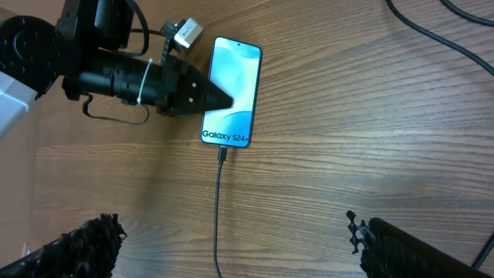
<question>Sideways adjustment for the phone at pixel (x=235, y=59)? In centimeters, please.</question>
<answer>1.6 cm left</answer>
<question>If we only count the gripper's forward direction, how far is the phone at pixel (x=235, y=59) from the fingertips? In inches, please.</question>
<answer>12.6 in</answer>
